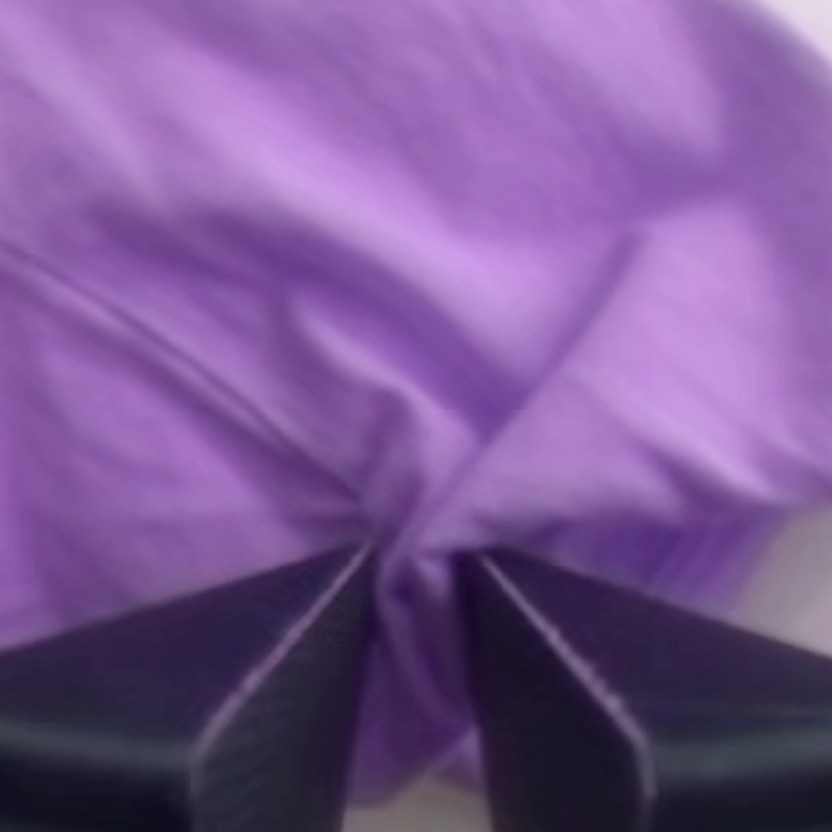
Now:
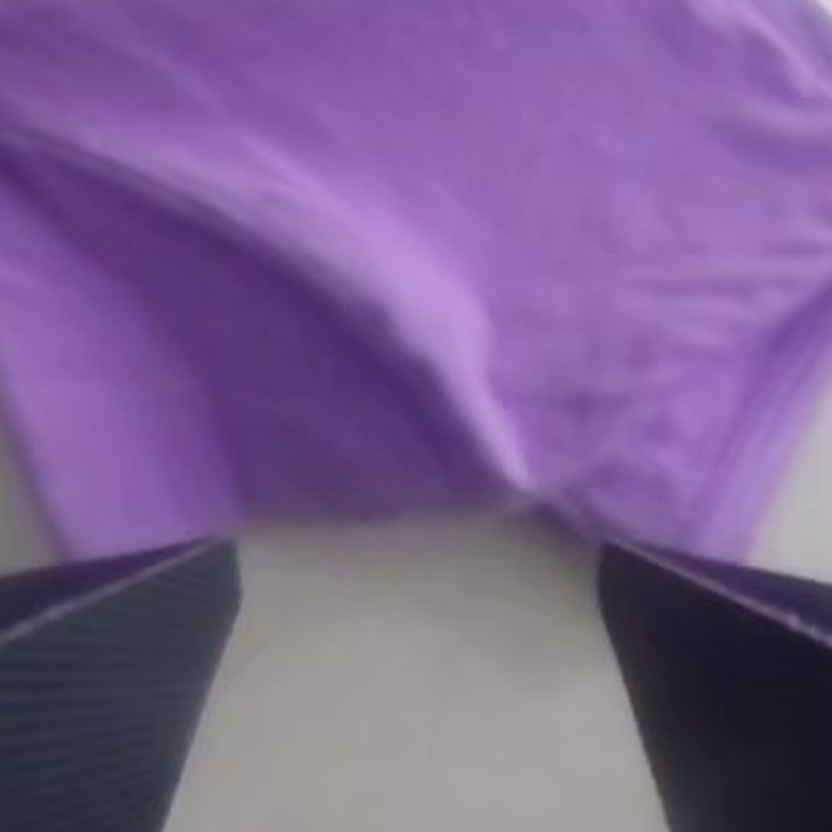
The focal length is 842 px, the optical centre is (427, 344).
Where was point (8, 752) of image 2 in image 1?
on the gripper
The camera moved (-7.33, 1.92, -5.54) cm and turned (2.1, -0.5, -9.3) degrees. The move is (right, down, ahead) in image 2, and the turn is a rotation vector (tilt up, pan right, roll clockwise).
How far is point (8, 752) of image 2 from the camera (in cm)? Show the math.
Same point in image 1: it moves with the camera, so can't triangulate
Depth ~ 5.2 cm
